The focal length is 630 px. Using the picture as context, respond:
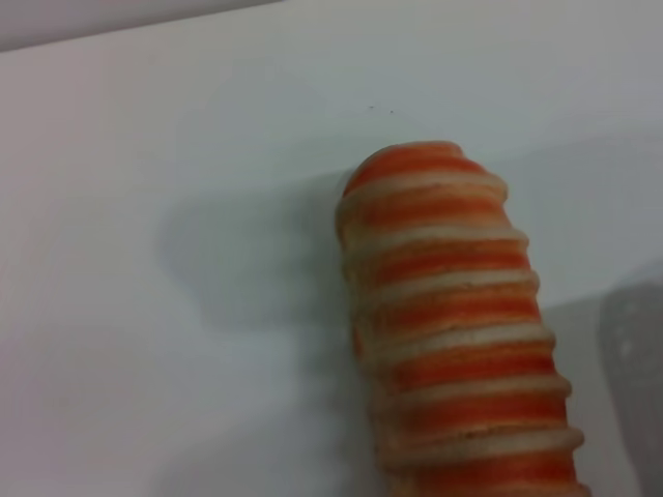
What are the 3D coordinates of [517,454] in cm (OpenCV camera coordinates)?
(5.0, 5.3, 16.6)

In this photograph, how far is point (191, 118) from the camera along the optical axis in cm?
25.2

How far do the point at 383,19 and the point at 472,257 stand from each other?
5.20 inches

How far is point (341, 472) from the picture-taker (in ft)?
0.68

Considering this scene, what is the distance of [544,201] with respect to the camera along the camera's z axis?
246 mm

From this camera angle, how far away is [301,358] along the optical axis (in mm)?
219

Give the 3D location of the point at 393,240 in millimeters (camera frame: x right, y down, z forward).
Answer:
(21, -3, 196)

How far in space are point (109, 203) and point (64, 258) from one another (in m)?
0.03

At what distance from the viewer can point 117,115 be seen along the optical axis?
25.1cm

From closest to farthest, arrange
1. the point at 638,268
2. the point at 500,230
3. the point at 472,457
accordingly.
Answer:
1. the point at 472,457
2. the point at 500,230
3. the point at 638,268

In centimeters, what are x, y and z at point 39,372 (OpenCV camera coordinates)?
(-9.6, 4.1, 21.5)

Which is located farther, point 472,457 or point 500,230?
point 500,230

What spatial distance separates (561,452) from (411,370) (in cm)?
4.5

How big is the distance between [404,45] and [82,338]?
174 millimetres

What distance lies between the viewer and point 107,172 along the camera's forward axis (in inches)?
9.53

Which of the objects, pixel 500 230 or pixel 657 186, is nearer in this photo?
pixel 500 230

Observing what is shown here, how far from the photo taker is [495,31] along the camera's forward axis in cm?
27.5

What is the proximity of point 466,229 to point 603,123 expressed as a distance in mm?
104

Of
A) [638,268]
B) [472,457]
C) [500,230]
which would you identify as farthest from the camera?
[638,268]

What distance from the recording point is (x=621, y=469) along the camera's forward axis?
0.21 m

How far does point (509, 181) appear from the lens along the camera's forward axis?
0.814 ft

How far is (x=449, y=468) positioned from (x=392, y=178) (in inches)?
3.55
